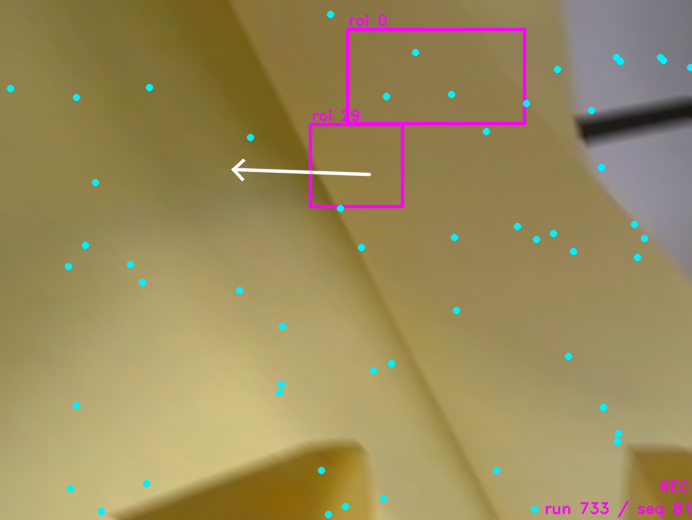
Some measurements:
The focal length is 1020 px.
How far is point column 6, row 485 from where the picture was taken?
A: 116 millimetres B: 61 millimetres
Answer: A
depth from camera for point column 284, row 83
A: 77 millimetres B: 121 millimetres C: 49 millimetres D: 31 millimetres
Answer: B
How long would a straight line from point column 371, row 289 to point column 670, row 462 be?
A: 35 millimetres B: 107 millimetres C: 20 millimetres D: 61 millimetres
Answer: D
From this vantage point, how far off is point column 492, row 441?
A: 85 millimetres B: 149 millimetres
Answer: B
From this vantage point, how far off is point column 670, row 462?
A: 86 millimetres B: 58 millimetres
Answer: A
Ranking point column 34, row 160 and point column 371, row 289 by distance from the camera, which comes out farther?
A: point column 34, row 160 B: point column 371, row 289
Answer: B
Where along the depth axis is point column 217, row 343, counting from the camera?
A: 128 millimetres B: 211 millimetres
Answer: A
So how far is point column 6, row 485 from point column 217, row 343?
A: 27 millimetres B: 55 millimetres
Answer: A
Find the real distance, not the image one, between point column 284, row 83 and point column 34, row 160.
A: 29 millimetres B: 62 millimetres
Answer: A
